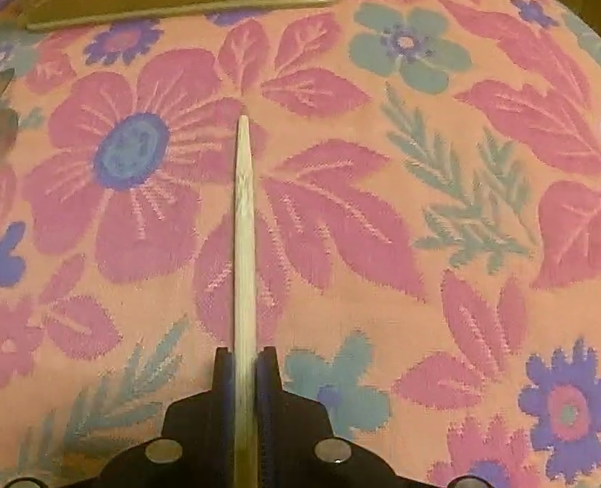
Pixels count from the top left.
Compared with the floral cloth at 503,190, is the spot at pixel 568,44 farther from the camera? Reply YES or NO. YES.
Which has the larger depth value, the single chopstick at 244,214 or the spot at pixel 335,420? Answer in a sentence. The single chopstick at 244,214 is farther.
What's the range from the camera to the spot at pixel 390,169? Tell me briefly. 160 mm from the camera.
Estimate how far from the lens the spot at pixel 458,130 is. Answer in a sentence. It's about 170 mm away.
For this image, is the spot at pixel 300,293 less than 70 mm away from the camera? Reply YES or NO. NO.
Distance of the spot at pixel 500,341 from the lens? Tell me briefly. Estimated at 132 mm.
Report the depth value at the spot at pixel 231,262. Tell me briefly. Approximately 143 mm.
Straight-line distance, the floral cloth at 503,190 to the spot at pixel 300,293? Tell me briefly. Just about 87 mm.
